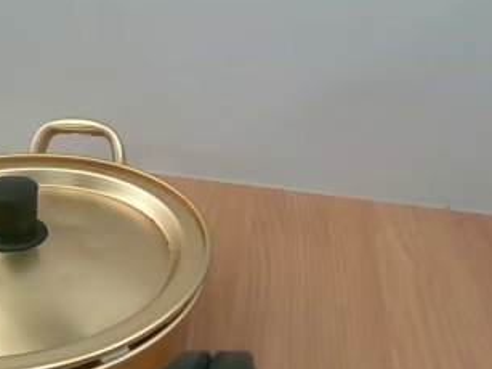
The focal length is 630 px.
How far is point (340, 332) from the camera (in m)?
0.35
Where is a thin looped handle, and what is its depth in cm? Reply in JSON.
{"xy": [72, 125], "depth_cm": 36.2}
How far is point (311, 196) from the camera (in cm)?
49.6
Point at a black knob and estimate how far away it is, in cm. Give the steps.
Location: (12, 228)
Opposite edges: (13, 175), (13, 251)
Size in the image = 251 - 175 = 76 px
Actual size ~ 3.1 cm
Distance from the camera = focal length * actual size / size in the image = 630 * 3.1 / 76 = 25.7 cm
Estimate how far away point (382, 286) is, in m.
0.40
